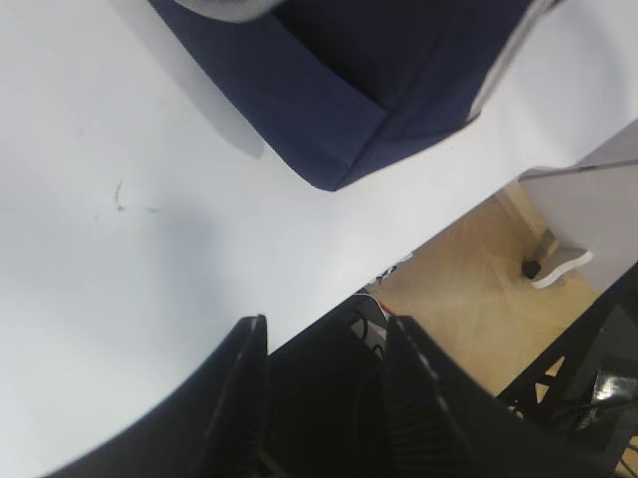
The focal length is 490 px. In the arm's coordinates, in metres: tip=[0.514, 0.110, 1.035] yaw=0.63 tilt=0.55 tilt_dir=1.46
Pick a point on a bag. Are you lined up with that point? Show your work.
Bag: at (379, 81)
Where the gripper would land: (190, 274)
Offset right in the image: about 0.056 m
Offset up in the image: about 0.097 m
Image right, in the arm's axes = (cos(yaw), sin(yaw)) = (cos(0.63), sin(0.63)) = (0.808, 0.589)
Image up, in the arm's axes = (-sin(yaw), cos(yaw)) = (-0.589, 0.808)
Move = offset right * image right + offset up * image up = 0.056 * (0.808, 0.589) + 0.097 * (-0.589, 0.808) = (-0.012, 0.111) m
Goal = tip + move = (0.514, 0.110) + (-0.012, 0.111) = (0.502, 0.221) m
Length of the move = sqrt((-0.012)^2 + 0.111^2) = 0.112 m
Lined up (within 0.02 m)? 0.112 >= 0.02, so no
